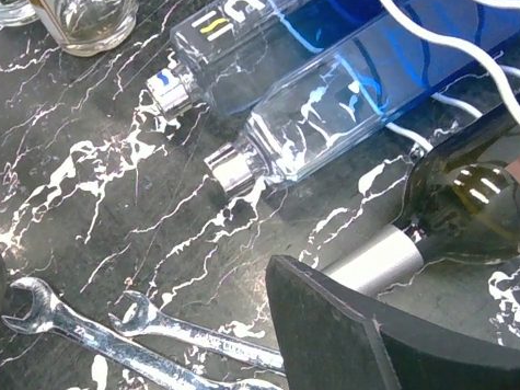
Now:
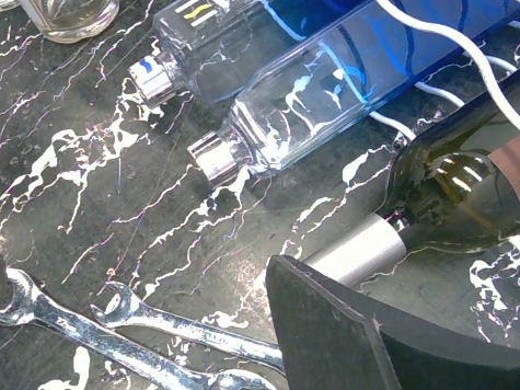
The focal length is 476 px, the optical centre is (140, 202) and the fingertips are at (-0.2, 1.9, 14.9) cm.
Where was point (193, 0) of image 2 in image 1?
[209, 14]
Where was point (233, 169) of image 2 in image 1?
[250, 180]
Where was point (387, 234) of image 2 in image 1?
[404, 245]
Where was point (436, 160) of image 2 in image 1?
[453, 172]
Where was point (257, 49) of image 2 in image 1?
[272, 61]
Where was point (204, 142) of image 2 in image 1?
[220, 154]
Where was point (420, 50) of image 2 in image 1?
[437, 62]
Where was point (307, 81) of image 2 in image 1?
[322, 92]
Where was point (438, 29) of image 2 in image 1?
[453, 42]
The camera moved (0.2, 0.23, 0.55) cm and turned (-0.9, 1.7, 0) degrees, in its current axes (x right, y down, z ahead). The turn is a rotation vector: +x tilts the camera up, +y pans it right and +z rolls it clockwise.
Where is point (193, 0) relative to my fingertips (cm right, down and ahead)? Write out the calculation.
Same point in image 1: (209, 14)
Lens distortion: small
With the camera's turn undone = (209, 14) rotated by (0.9, -1.7, 0) degrees = (195, 6)
Shift in y = 6 − 0 = 6 px, too small to triangulate
Estimated depth ≈ 33.0 cm
Right of the camera = (x − centre x) × depth / focal length = (193 − 140) × 33.0 / 476 = 3.7 cm
Down from the camera = (y − centre y) × depth / focal length = (0 − 202) × 33.0 / 476 = -14.0 cm
From the fingertips = (right, down, depth) − fingertips = (3.7, -14.0, 33.0) − (-0.2, 1.9, 14.9) = (3.9, -15.9, 18.1) cm
Would closing now pinch that exact spot? no
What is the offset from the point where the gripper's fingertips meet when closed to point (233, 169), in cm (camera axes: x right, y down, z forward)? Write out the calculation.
Same point in image 1: (250, 180)
Lens distortion: small
With the camera's turn undone = (250, 180) rotated by (0.9, -1.7, 0) degrees = (235, 173)
Shift in y = 173 − 169 = 4 px, too small to triangulate
Estimated depth ≈ 30.3 cm
Right of the camera = (x − centre x) × depth / focal length = (233 − 140) × 30.3 / 476 = 5.9 cm
Down from the camera = (y − centre y) × depth / focal length = (169 − 202) × 30.3 / 476 = -2.1 cm
From the fingertips = (right, down, depth) − fingertips = (5.9, -2.1, 30.3) − (-0.2, 1.9, 14.9) = (6.1, -4.0, 15.4) cm
Would closing now pinch that exact spot? no
